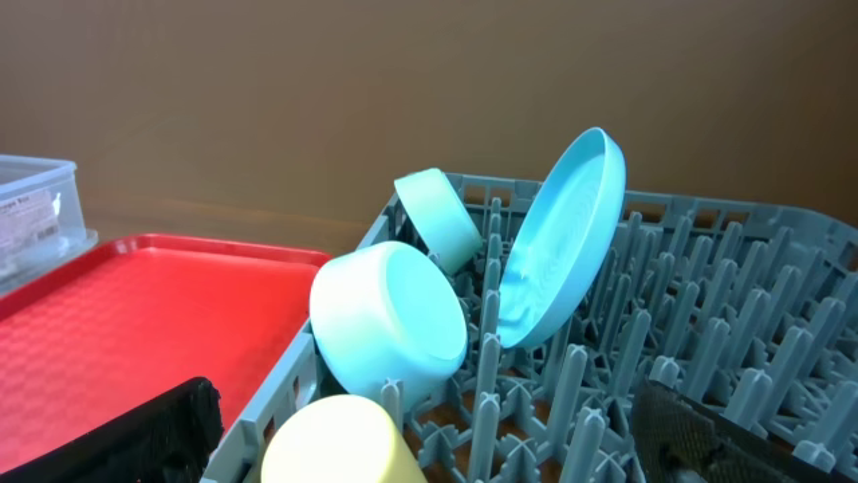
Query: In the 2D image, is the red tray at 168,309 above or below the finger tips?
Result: above
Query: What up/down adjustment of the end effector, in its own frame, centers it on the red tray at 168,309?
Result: down: 172 millimeters
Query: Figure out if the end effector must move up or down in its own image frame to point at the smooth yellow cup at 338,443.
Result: down
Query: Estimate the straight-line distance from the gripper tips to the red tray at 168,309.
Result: about 428 millimeters
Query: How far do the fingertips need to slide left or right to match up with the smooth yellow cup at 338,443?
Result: left: 36 millimeters
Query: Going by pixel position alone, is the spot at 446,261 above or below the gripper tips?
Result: above
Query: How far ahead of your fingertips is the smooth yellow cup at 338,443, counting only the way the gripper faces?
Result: about 56 millimeters
